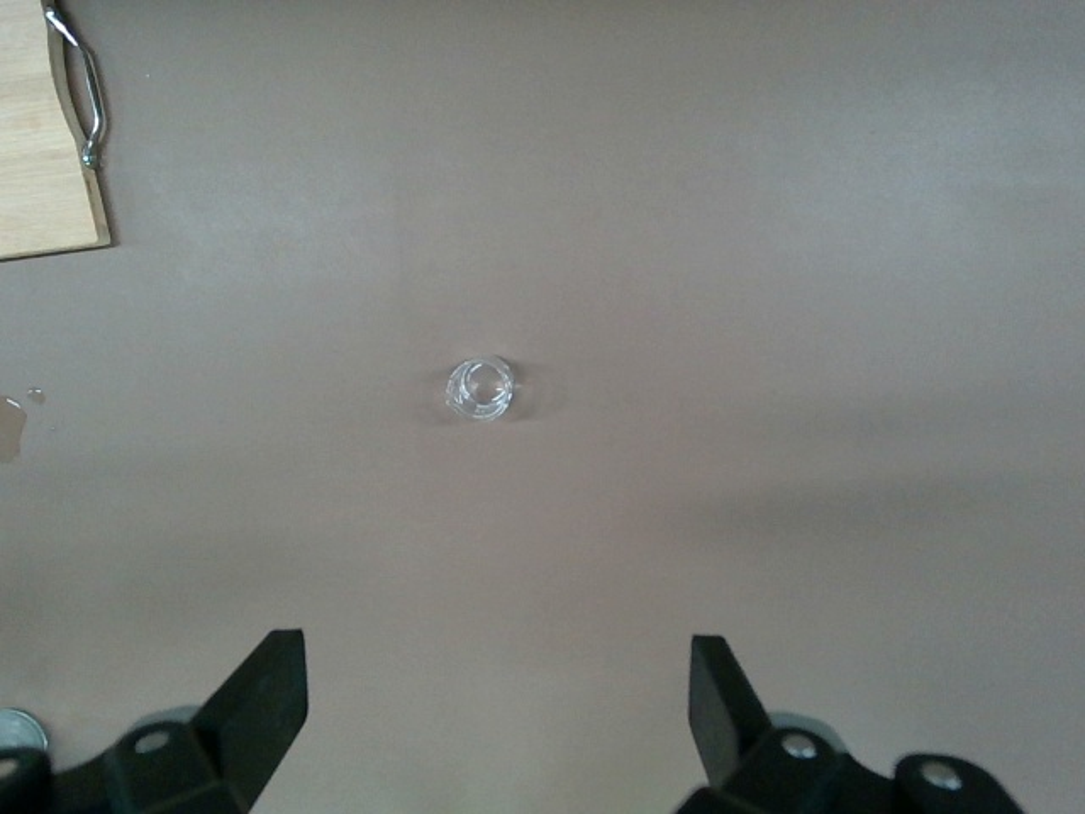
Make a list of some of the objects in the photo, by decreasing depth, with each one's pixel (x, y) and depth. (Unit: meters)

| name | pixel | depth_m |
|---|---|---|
| small clear glass cup | [480, 387] | 0.557 |
| wooden tray | [50, 200] | 0.520 |

